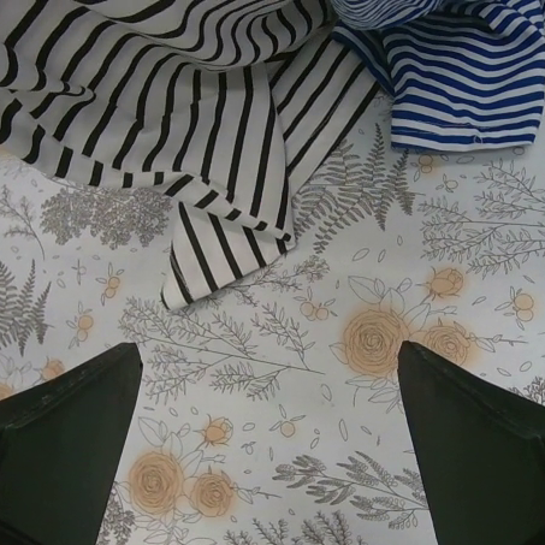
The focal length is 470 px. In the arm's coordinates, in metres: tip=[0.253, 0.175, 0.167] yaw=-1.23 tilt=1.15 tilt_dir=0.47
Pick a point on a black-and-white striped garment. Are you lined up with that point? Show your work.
Black-and-white striped garment: at (208, 102)
Spot straight below the gripper: (342, 387)
Offset right in the image ≈ -0.070 m
Offset up in the image ≈ 0.177 m
Image right, in the arm's axes = (cos(yaw), sin(yaw)) = (cos(-1.23), sin(-1.23)) = (0.334, -0.942)
Image up, in the arm's axes = (-sin(yaw), cos(yaw)) = (0.942, 0.334)
Move = offset right × image right + offset up × image up = -0.070 × (0.334, -0.942) + 0.177 × (0.942, 0.334) = (0.143, 0.125) m
Target = tip + move = (0.253, 0.175) + (0.143, 0.125) = (0.396, 0.300) m
Length of the move = √(0.143² + 0.125²) = 0.190 m
Lined up (within 0.02 m)? 0.190 ≥ 0.02, so no
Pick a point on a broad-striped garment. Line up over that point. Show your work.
Broad-striped garment: at (460, 65)
Spot straight below the gripper: (342, 387)
Offset right in the image ≈ 0.086 m
Offset up in the image ≈ 0.195 m
Image right, in the arm's axes = (cos(yaw), sin(yaw)) = (cos(-1.23), sin(-1.23)) = (0.334, -0.942)
Image up, in the arm's axes = (-sin(yaw), cos(yaw)) = (0.942, 0.334)
Move = offset right × image right + offset up × image up = 0.086 × (0.334, -0.942) + 0.195 × (0.942, 0.334) = (0.212, -0.016) m
Target = tip + move = (0.253, 0.175) + (0.212, -0.016) = (0.465, 0.159) m
Length of the move = √(0.212² + (-0.016)²) = 0.213 m
Lined up before the move (within 0.02 m)? 0.213 ≥ 0.02, so no
